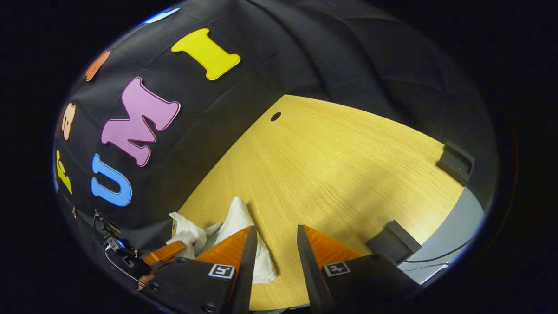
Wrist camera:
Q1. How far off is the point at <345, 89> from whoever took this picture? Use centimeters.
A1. The camera is 62.6 cm from the point at <345, 89>.

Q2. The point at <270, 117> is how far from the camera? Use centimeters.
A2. About 65.7 cm.

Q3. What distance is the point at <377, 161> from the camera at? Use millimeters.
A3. 225 mm.

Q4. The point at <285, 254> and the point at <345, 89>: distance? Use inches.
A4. I'd say 30.9 in.

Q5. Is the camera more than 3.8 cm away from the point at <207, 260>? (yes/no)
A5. yes

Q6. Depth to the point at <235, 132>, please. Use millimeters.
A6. I'd estimate 707 mm.

